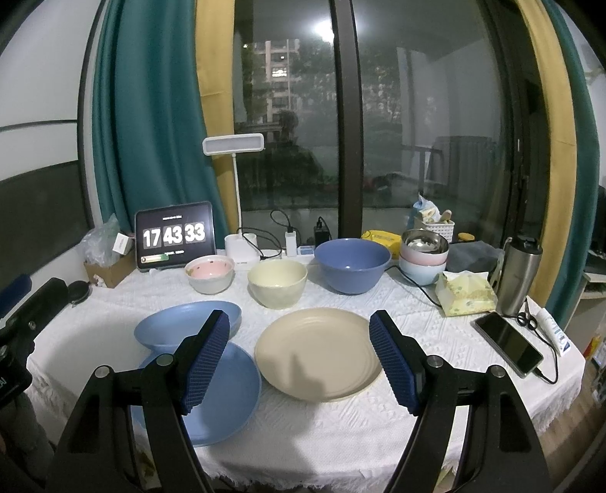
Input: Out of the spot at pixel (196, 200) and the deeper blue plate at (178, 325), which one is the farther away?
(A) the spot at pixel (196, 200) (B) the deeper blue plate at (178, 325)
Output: (A)
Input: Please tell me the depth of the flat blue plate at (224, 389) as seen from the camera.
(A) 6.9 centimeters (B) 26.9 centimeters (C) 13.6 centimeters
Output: (B)
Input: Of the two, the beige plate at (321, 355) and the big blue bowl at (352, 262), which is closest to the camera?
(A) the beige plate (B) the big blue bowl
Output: (A)
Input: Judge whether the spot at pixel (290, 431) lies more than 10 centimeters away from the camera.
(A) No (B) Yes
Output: (B)
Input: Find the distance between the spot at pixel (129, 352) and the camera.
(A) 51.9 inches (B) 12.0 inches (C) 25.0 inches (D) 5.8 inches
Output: (B)
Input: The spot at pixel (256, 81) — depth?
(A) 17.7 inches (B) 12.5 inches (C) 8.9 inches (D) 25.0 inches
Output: (D)
